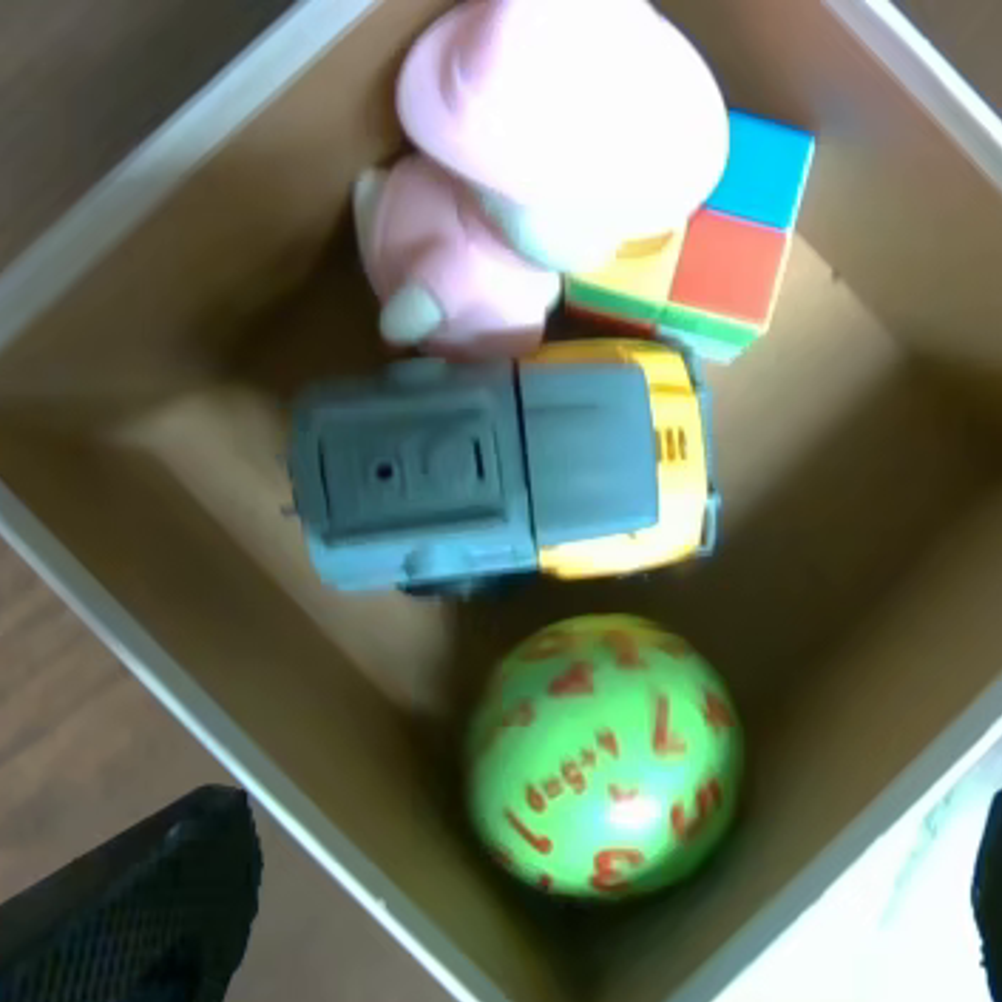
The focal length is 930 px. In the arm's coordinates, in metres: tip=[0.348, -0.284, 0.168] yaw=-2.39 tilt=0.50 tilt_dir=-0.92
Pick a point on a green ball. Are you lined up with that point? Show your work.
Green ball: pixel (603, 733)
Spot straight below the gripper: (569, 685)
Error right in the image ≈ 0.007 m
Error up in the image ≈ -0.010 m
Image right, in the arm's axes = (cos(yaw), sin(yaw)) = (cos(-2.39), sin(-2.39)) = (-0.731, -0.683)
Image up, in the arm's axes = (-sin(yaw), cos(yaw)) = (0.683, -0.731)
Move = error right · image right + error up · image up = 0.007 · (-0.731, -0.683) + (-0.010) · (0.683, -0.731) = (-0.012, 0.003) m
Target = tip + move = (0.348, -0.284) + (-0.012, 0.003) = (0.336, -0.281) m
Length of the move = √((-0.012)² + 0.003²) = 0.012 m
Lined up (within 0.02 m)? 0.012 < 0.02, so yes
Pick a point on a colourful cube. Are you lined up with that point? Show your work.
Colourful cube: pixel (691, 282)
Spot straight below the gripper: (569, 685)
Error right in the image ≈ 0.027 m
Error up in the image ≈ 0.094 m
Image right, in the arm's axes = (cos(yaw), sin(yaw)) = (cos(-2.39), sin(-2.39)) = (-0.731, -0.683)
Image up, in the arm's axes = (-sin(yaw), cos(yaw)) = (0.683, -0.731)
Move = error right · image right + error up · image up = 0.027 · (-0.731, -0.683) + 0.094 · (0.683, -0.731) = (0.044, -0.087) m
Target = tip + move = (0.348, -0.284) + (0.044, -0.087) = (0.392, -0.371) m
Length of the move = √(0.044² + (-0.087)²) = 0.097 m
Lined up (within 0.02 m)? 0.097 ≥ 0.02, so no
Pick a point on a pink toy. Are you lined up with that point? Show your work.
Pink toy: pixel (557, 89)
Spot straight below the gripper: (569, 685)
Error right in the image ≈ -0.005 m
Error up in the image ≈ 0.117 m
Image right, in the arm's axes = (cos(yaw), sin(yaw)) = (cos(-2.39), sin(-2.39)) = (-0.731, -0.683)
Image up, in the arm's axes = (-sin(yaw), cos(yaw)) = (0.683, -0.731)
Move = error right · image right + error up · image up = -0.005 · (-0.731, -0.683) + 0.117 · (0.683, -0.731) = (0.084, -0.082) m
Target = tip + move = (0.348, -0.284) + (0.084, -0.082) = (0.432, -0.366) m
Length of the move = √(0.084² + (-0.082)²) = 0.117 m
Lined up (within 0.02 m)? 0.117 ≥ 0.02, so no
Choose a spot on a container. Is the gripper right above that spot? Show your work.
Container: pixel (994, 435)
Spot straight below the gripper: (569, 685)
Error right in the image ≈ 0.124 m
Error up in the image ≈ 0.066 m
Image right, in the arm's axes = (cos(yaw), sin(yaw)) = (cos(-2.39), sin(-2.39)) = (-0.731, -0.683)
Image up, in the arm's axes = (-sin(yaw), cos(yaw)) = (0.683, -0.731)
Move = error right · image right + error up · image up = 0.124 · (-0.731, -0.683) + 0.066 · (0.683, -0.731) = (-0.046, -0.133) m
Target = tip + move = (0.348, -0.284) + (-0.046, -0.133) = (0.302, -0.417) m
Length of the move = √((-0.046)² + (-0.133)²) = 0.141 m
Lined up (within 0.02 m)? 0.141 ≥ 0.02, so no
